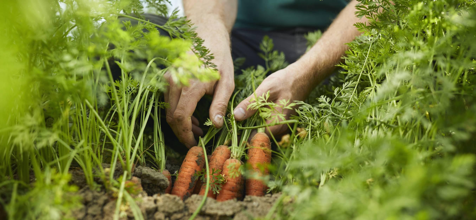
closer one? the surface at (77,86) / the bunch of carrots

The surface at (77,86)

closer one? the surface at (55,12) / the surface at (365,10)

The surface at (55,12)

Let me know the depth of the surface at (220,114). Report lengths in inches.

Approx. 19.8 inches

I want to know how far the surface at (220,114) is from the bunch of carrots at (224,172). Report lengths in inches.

Approx. 3.8 inches

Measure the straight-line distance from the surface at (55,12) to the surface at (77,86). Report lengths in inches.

Approx. 4.8 inches

